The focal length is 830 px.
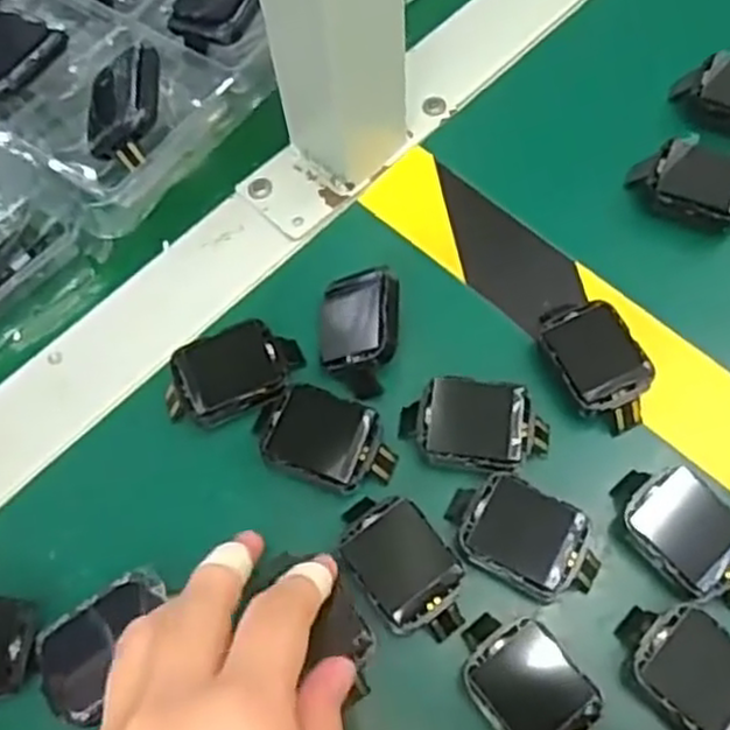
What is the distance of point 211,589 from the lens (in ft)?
0.820

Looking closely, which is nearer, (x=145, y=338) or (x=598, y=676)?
(x=598, y=676)

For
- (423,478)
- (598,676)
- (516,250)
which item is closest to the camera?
(598,676)

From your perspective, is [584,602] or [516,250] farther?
[516,250]

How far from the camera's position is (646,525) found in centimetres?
30.1

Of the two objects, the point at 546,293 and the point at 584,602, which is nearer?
the point at 584,602

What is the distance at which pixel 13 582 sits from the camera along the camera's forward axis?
0.987 ft

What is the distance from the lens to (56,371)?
1.095ft

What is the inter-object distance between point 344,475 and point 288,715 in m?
0.104

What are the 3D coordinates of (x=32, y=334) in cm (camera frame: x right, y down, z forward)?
(-14.0, -1.3, 35.1)

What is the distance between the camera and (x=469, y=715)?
0.276m

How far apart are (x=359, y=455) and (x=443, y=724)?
94mm

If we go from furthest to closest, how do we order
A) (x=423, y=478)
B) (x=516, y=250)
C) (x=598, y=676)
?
1. (x=516, y=250)
2. (x=423, y=478)
3. (x=598, y=676)

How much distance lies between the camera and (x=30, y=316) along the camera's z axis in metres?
0.350

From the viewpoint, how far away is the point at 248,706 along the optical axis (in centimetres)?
19.9

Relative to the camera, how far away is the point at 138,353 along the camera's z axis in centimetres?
33.1

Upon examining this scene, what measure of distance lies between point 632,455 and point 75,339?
0.731 ft

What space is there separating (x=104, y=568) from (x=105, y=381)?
0.073 m

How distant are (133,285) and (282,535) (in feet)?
0.401

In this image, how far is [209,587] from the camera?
251 millimetres

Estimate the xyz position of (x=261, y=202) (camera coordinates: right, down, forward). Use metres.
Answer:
(-0.045, -0.070, 0.359)

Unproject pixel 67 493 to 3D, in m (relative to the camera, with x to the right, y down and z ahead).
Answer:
(-0.113, 0.049, 0.317)

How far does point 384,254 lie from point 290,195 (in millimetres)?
50
